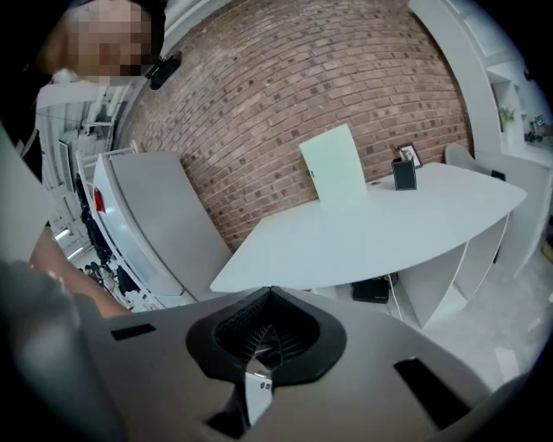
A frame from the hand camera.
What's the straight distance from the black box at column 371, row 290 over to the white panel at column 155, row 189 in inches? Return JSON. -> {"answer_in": 59.5}
